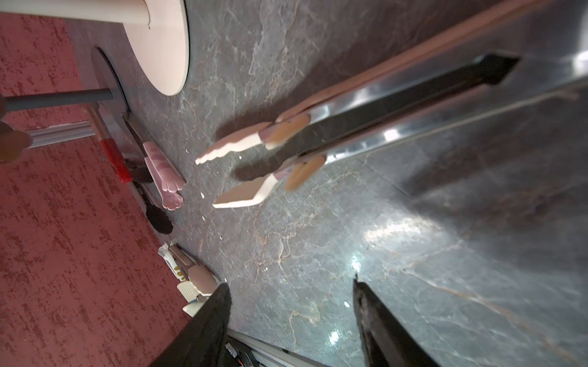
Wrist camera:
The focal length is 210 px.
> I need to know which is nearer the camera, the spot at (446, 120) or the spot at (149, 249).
The spot at (446, 120)
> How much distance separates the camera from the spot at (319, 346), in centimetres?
22.5 cm
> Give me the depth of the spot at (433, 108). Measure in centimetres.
7.3 cm
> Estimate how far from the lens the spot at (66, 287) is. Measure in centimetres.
57.7 cm
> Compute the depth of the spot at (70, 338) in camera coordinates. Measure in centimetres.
55.1 cm
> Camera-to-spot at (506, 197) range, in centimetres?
8.1 cm
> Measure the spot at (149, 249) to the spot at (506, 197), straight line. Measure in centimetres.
88.0 cm
